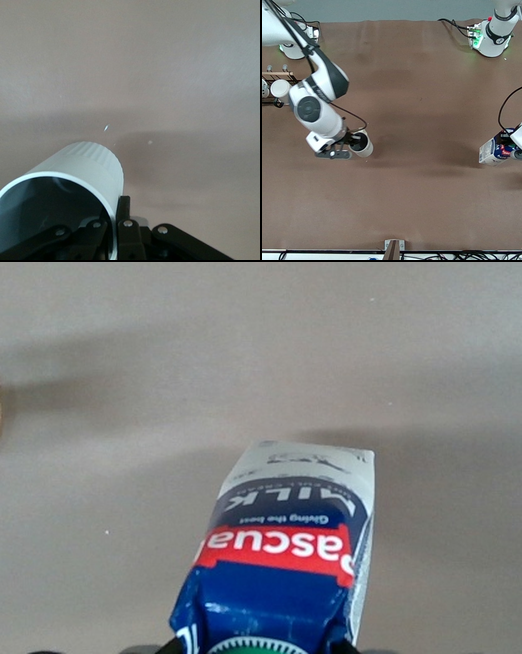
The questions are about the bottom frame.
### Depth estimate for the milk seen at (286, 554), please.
roughly 5.4 in

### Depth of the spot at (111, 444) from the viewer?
roughly 15.3 in

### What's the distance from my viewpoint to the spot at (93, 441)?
roughly 15.3 in

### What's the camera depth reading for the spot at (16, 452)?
roughly 15.6 in

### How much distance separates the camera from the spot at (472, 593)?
roughly 15.2 in

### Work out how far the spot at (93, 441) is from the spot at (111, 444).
roughly 0.6 in

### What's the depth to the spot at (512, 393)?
roughly 14.1 in

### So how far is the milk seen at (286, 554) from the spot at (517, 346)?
roughly 12.1 in

